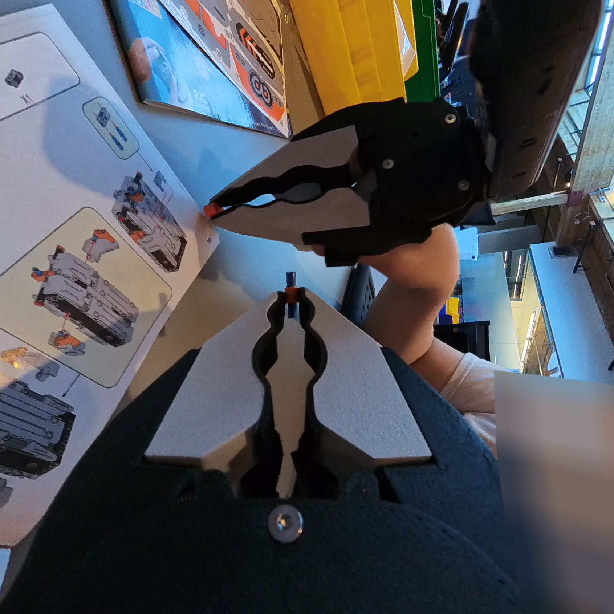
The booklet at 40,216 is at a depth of 4.6 inches.
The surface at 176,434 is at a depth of 2.6 inches.
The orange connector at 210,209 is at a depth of 7.5 inches.
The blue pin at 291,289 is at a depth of 5.5 inches.
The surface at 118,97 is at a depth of 6.0 inches.
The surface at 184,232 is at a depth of 7.3 inches.
